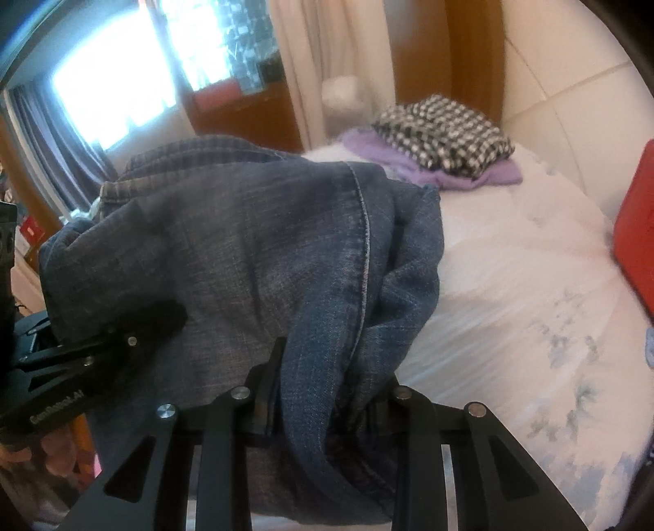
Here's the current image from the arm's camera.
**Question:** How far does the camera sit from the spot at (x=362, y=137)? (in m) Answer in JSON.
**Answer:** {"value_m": 0.445}

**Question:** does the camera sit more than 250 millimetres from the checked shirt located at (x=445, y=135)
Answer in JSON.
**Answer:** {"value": true}

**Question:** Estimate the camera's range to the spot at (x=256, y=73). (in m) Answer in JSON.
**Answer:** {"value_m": 1.088}

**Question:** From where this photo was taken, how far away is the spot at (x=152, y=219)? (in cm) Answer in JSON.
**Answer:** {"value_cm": 11.0}

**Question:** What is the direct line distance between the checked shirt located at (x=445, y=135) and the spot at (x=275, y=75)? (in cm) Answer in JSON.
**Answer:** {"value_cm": 127.2}

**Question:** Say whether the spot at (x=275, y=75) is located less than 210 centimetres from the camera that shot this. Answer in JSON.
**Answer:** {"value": true}

